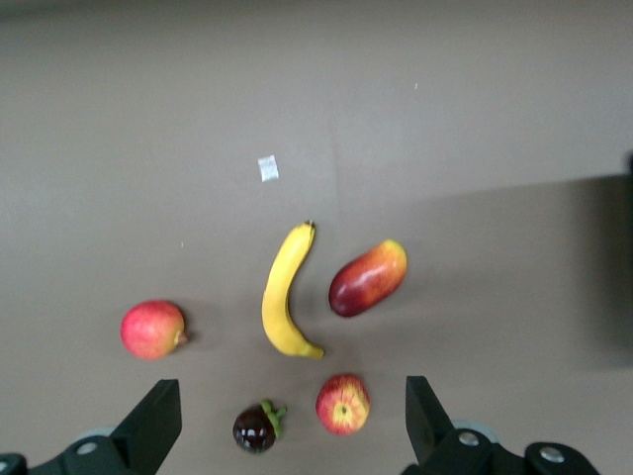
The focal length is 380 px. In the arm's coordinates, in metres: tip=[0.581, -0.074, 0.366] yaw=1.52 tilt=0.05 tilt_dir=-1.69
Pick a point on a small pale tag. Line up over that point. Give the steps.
Small pale tag: at (266, 168)
Where the gripper would land: (327, 263)
Error right in the image ≈ -0.082 m
Error up in the image ≈ 0.132 m
Image right, in the arm's axes = (cos(yaw), sin(yaw)) = (cos(1.52), sin(1.52)) = (0.051, 0.999)
Image up, in the arm's axes = (-sin(yaw), cos(yaw)) = (-0.999, 0.051)
Move = error right × image right + error up × image up = -0.082 × (0.051, 0.999) + 0.132 × (-0.999, 0.051) = (-0.136, -0.075) m
Goal = tip + move = (0.581, -0.074) + (-0.136, -0.075) = (0.445, -0.149) m
Distance to move = √((-0.136)² + (-0.075)²) = 0.155 m
Lined up before the move (within 0.02 m)? 0.155 ≥ 0.02, so no
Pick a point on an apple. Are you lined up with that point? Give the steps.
Apple: at (343, 404)
Where the gripper would land: (327, 263)
Error right in the image ≈ 0.021 m
Error up in the image ≈ -0.173 m
Image right, in the arm's axes = (cos(yaw), sin(yaw)) = (cos(1.52), sin(1.52)) = (0.051, 0.999)
Image up, in the arm's axes = (-sin(yaw), cos(yaw)) = (-0.999, 0.051)
Move = error right × image right + error up × image up = 0.021 × (0.051, 0.999) + (-0.173) × (-0.999, 0.051) = (0.174, 0.012) m
Goal = tip + move = (0.581, -0.074) + (0.174, 0.012) = (0.755, -0.062) m
Distance to move = √(0.174² + 0.012²) = 0.174 m
Lined up (within 0.02 m)? 0.174 ≥ 0.02, so no
